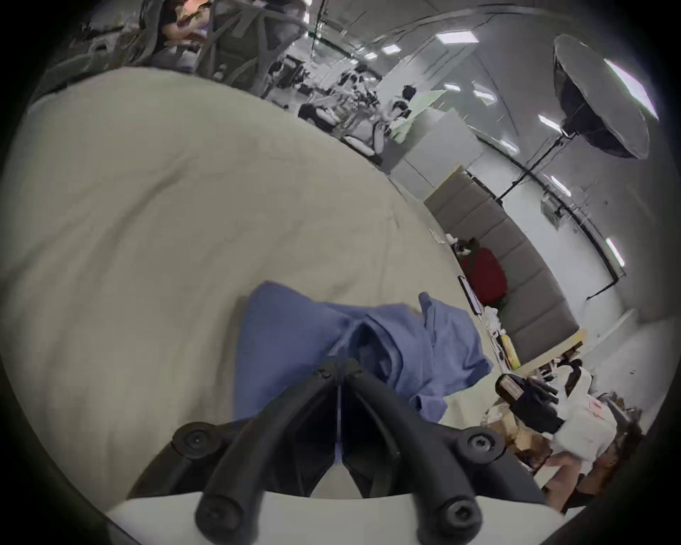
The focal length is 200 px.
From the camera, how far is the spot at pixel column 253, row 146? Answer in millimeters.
301 mm
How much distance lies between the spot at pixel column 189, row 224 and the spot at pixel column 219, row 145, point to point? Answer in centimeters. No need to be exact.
19 cm
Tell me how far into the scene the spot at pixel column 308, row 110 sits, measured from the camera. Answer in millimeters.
2622 mm
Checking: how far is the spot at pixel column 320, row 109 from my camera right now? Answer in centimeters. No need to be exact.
271 cm
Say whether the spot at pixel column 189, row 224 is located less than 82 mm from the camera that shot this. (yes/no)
No
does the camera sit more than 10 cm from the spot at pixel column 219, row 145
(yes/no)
Yes
